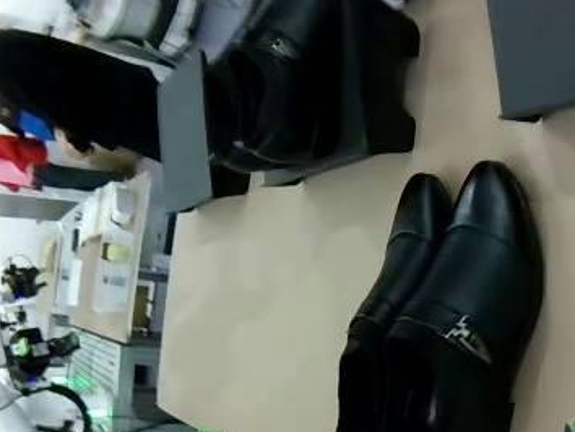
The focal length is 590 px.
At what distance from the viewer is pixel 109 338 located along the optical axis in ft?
7.031

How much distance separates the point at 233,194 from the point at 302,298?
0.272 meters

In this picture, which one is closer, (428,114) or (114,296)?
(428,114)

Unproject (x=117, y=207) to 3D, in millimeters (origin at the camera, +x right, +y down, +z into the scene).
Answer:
(-686, -46, 2312)

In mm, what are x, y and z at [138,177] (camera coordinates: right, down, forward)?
(-593, -158, 2295)

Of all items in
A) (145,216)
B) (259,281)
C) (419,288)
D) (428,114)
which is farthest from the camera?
(145,216)

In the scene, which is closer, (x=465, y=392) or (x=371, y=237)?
(x=465, y=392)

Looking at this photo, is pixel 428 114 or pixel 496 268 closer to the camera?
pixel 496 268

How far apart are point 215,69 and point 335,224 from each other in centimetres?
23.5

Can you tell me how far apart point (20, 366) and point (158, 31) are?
384.9 cm

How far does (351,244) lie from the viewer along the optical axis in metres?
0.678

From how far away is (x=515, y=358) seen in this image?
431mm

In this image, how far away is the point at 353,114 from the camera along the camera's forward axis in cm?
60.5

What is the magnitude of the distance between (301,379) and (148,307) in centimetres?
146.1

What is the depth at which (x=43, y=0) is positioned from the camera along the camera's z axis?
212.80 inches

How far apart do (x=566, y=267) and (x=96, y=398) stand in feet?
6.874

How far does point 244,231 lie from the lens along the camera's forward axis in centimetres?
92.9

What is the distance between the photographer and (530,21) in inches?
16.04

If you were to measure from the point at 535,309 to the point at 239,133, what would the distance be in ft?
1.184

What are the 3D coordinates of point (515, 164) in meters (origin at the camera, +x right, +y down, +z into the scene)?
(0.199, -0.048, 0.490)

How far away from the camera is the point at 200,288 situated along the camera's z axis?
3.399ft

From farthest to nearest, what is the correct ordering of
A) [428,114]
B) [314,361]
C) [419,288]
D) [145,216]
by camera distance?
[145,216] → [314,361] → [428,114] → [419,288]

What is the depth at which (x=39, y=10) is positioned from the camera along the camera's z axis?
17.689ft
